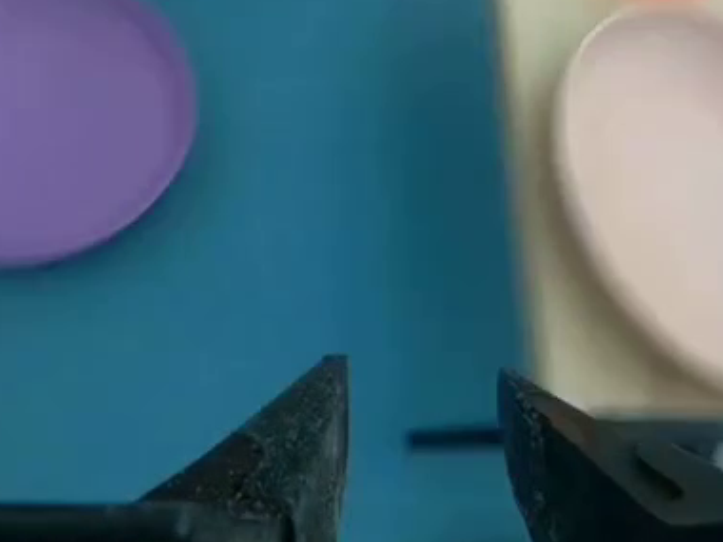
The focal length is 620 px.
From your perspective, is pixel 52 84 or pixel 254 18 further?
pixel 254 18

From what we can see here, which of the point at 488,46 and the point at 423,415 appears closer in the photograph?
the point at 423,415

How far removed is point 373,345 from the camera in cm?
37.5

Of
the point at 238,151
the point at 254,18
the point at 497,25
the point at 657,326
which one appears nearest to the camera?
the point at 657,326

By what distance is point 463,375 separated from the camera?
0.389m

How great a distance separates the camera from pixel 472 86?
46.8cm

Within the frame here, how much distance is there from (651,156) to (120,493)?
1.004 ft

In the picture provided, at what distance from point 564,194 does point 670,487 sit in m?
0.208

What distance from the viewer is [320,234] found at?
38.6 centimetres

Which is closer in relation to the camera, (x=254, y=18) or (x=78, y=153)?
(x=78, y=153)

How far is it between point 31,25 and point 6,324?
0.177 meters

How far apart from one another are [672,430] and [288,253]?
0.737 feet

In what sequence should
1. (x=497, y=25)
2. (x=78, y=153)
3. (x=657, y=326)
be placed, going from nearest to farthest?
1. (x=657, y=326)
2. (x=497, y=25)
3. (x=78, y=153)

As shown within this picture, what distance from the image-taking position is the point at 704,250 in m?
0.287

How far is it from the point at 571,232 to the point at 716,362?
0.077 meters

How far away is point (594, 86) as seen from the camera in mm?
286

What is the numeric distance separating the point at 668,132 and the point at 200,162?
0.259m

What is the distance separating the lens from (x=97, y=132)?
13.89 inches

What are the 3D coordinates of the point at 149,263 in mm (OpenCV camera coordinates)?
(-119, -4, 346)

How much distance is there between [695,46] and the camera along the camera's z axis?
1.038 feet

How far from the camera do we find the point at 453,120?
0.451m

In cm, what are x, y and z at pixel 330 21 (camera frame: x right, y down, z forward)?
(-2.3, -17.8, 44.3)

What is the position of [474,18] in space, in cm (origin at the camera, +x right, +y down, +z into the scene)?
(9.0, -20.1, 49.2)
